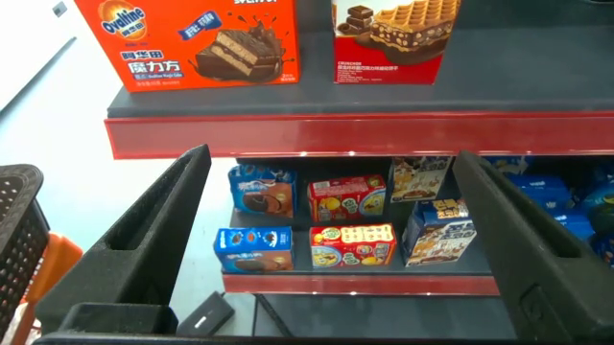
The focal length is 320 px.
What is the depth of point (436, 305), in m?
0.92
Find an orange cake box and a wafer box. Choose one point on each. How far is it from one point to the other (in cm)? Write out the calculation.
Orange cake box: at (179, 44), depth ~ 27.3 cm
Wafer box: at (393, 33), depth ~ 26.1 cm
Offset in the image plane ~ 18.0 cm
Depth offset = 27.3 - 26.1 = 1.2 cm
Distance = sqrt(offset in the image plane**2 + depth offset**2) = sqrt(18.0**2 + 1.2**2) = 18.0 cm
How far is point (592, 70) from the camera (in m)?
0.32
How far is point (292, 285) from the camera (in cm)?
60.3
